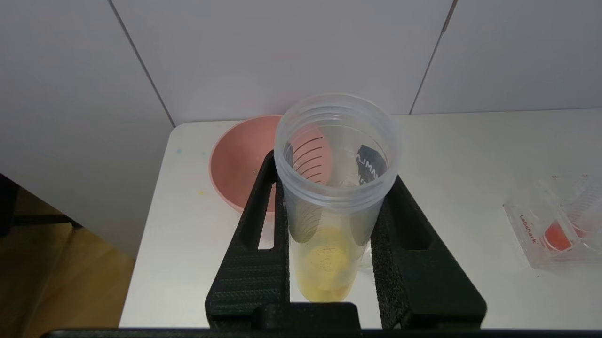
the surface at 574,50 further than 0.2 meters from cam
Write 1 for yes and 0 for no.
1
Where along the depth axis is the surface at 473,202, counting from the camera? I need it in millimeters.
Looks like 424 millimeters.
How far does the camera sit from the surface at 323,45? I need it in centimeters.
Looks like 39.7 centimeters.
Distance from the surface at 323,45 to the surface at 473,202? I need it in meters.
About 0.300 meters apart.
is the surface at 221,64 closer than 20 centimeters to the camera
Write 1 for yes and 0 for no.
0
